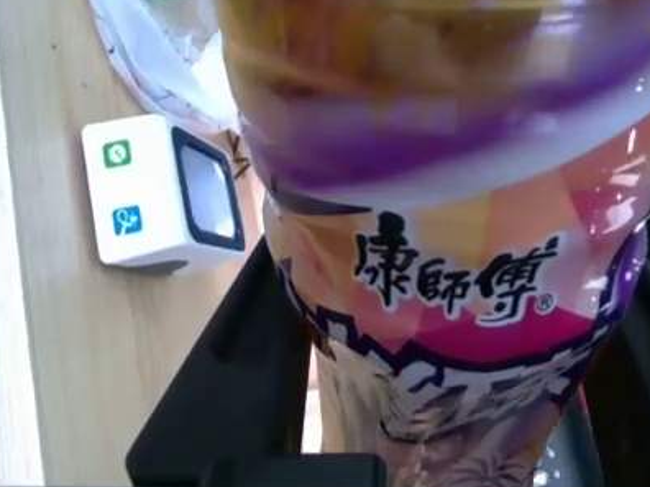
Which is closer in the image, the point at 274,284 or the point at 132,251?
the point at 274,284

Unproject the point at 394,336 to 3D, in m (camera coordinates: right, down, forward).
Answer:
(0.010, 0.013, 0.073)

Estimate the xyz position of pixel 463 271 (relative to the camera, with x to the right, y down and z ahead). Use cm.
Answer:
(1.7, 0.3, 6.5)

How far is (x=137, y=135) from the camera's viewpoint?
1.217 ft

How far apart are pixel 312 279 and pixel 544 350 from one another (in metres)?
0.034

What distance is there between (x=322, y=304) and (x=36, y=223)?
292mm

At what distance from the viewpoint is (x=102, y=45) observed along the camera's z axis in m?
0.447

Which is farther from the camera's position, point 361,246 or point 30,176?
point 30,176

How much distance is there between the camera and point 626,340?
0.260 feet

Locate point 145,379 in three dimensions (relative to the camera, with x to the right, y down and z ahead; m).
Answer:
(-0.119, 0.091, 0.389)

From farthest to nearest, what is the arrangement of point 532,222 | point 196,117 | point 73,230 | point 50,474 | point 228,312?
point 196,117, point 73,230, point 50,474, point 228,312, point 532,222

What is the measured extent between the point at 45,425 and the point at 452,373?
10.85 inches

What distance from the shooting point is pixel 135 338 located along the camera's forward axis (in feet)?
1.280

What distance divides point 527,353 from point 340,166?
0.123 feet

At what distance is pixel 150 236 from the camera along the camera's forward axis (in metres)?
0.357

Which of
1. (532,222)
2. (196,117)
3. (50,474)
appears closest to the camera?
(532,222)

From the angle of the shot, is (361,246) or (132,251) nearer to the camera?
(361,246)

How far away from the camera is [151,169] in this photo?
0.365 metres

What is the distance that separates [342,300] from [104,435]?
306 mm

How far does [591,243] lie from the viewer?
63mm

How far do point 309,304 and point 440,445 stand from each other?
32 millimetres

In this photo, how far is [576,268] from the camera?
65mm

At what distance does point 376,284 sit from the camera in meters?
0.069
